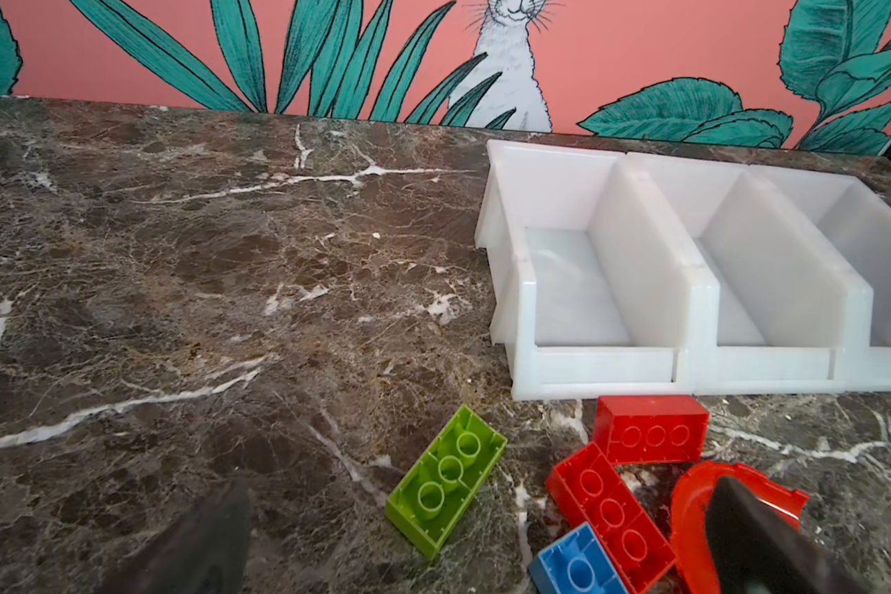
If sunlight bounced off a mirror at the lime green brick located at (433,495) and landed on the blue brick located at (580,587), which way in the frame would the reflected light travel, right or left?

Right.

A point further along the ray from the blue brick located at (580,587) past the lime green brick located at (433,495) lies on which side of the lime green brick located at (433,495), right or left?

Left.

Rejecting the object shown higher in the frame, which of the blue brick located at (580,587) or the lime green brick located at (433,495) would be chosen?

The blue brick.

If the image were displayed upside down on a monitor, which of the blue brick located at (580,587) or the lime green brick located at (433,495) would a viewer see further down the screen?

The lime green brick.

